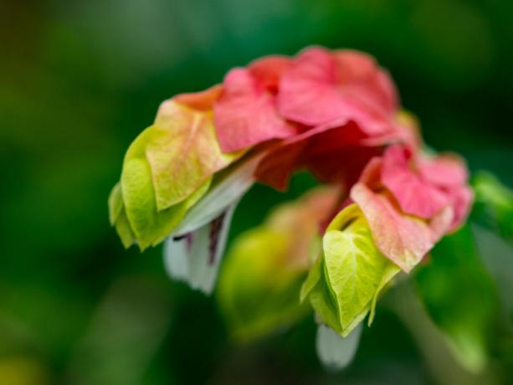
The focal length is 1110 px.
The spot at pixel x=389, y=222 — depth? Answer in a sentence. The camera depth at the spot at pixel x=389, y=222 is 16.5 cm.
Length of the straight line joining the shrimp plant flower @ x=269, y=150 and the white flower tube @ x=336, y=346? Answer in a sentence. The distance from the shrimp plant flower @ x=269, y=150 to the white flower tube @ x=336, y=346 is 3.3 cm.
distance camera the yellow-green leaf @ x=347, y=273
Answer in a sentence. From the viewpoint of this photo, the yellow-green leaf @ x=347, y=273 is 15.8 cm away.
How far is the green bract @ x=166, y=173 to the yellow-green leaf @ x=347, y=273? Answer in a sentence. A string stretched from the green bract @ x=166, y=173 to the yellow-green leaf @ x=347, y=273 would measure 3.1 cm.
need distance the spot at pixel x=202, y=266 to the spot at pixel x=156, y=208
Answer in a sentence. The distance separating the spot at pixel x=202, y=266 and the spot at pixel x=156, y=208 is roughly 2.3 cm.
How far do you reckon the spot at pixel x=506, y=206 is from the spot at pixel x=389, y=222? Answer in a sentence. The Euclidean distance from the spot at pixel x=506, y=206 to the spot at pixel x=389, y=222 measures 4.2 cm.
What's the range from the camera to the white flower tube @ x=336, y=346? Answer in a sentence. The white flower tube @ x=336, y=346 is at a depth of 17.7 cm.
